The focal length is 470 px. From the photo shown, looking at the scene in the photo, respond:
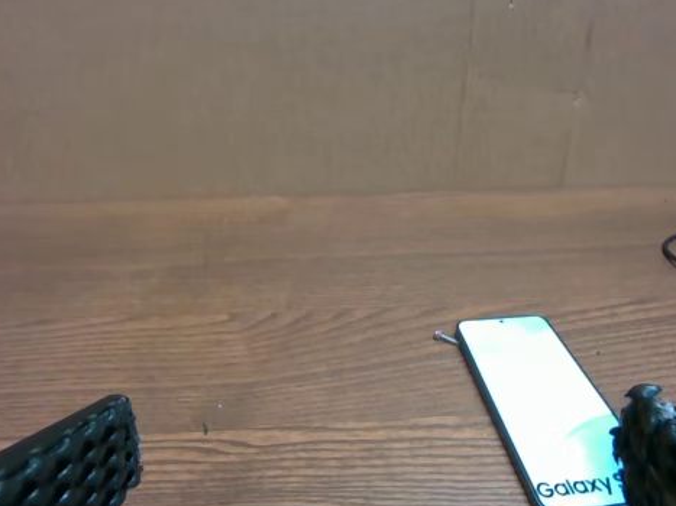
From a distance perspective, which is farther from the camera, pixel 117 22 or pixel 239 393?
pixel 117 22

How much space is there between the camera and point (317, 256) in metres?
0.481

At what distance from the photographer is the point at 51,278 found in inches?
18.26

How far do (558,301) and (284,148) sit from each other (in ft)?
1.204

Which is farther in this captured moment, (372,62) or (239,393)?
(372,62)

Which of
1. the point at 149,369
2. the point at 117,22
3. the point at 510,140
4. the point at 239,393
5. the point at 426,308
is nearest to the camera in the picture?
the point at 239,393

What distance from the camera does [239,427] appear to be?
11.85 inches

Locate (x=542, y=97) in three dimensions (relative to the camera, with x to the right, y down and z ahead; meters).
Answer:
(0.252, -0.192, 0.565)

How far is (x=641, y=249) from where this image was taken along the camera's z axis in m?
0.471

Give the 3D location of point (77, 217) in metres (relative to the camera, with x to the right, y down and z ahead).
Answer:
(-0.310, -0.042, 0.578)

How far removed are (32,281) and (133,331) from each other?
0.148 m

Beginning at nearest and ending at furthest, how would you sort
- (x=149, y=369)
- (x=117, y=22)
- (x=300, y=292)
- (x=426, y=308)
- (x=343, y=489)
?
1. (x=343, y=489)
2. (x=149, y=369)
3. (x=426, y=308)
4. (x=300, y=292)
5. (x=117, y=22)

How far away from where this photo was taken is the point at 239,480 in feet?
0.882

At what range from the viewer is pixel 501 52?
54.1 centimetres

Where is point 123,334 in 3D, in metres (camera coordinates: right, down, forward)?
(-0.171, 0.066, 0.385)

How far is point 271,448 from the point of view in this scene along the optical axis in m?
0.286

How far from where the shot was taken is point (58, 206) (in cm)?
61.0

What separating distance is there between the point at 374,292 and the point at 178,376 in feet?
0.573

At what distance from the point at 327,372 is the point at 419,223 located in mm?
254

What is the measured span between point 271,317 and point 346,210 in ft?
0.703

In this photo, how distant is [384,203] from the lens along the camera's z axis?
1.937ft

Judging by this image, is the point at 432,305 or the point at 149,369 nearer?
the point at 149,369

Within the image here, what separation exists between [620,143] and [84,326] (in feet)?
2.105
